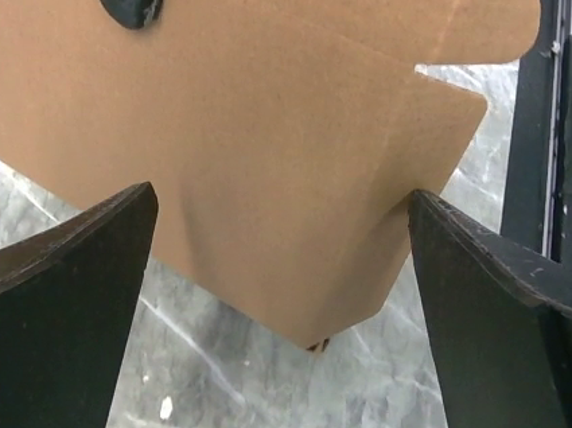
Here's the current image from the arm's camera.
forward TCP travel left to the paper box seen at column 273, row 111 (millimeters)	7
